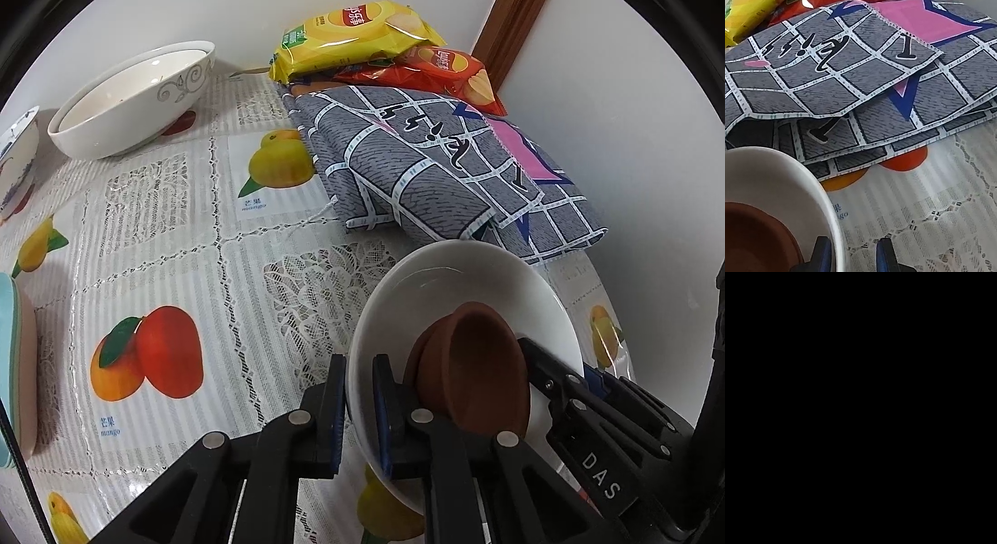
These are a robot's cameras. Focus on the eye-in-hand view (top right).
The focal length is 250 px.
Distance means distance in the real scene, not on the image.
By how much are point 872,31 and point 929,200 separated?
15.2 centimetres

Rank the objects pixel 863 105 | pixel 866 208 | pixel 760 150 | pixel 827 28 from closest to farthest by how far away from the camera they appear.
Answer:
1. pixel 760 150
2. pixel 866 208
3. pixel 863 105
4. pixel 827 28

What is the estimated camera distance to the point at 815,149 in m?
0.15

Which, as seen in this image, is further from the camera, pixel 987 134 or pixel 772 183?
pixel 987 134

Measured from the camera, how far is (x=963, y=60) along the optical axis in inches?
6.87

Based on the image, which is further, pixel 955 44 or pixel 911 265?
pixel 955 44

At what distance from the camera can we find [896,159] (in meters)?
0.17

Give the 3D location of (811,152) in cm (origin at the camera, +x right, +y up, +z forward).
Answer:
(-3.0, -1.0, 15.4)

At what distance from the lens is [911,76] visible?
0.18m

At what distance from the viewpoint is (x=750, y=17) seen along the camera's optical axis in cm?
28.8

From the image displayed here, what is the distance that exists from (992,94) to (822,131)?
116mm

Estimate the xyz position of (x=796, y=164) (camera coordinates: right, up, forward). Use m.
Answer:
(-0.028, -0.012, 0.107)

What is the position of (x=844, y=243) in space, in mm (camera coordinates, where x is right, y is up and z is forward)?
(-6, -38, 85)

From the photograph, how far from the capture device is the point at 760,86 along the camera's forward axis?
0.17m

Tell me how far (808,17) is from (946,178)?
0.20m

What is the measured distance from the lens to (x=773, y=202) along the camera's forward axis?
123mm

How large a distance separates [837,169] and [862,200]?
26mm

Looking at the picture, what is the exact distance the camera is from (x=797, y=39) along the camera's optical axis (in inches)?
8.64

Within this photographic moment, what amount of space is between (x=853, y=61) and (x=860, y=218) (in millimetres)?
123

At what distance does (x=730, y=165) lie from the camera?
0.403 ft

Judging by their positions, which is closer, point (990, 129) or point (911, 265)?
point (911, 265)

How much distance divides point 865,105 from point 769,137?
0.223 feet

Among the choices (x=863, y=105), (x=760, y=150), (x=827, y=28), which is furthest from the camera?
(x=827, y=28)
